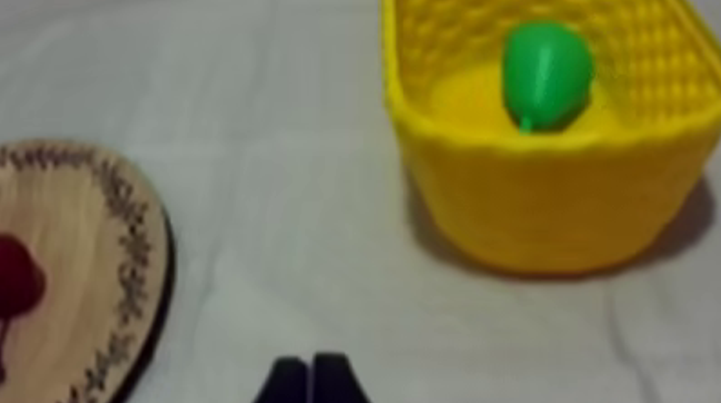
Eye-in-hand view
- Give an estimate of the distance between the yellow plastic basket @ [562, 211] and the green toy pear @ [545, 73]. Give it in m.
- about 0.149 metres
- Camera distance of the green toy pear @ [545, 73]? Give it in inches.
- about 17.4 inches
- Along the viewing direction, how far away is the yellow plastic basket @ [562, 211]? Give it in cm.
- about 32.6 centimetres
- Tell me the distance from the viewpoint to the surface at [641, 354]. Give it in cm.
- about 33.2 centimetres
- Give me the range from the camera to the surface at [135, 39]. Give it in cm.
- about 62.2 centimetres
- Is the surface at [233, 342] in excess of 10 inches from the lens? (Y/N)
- Y
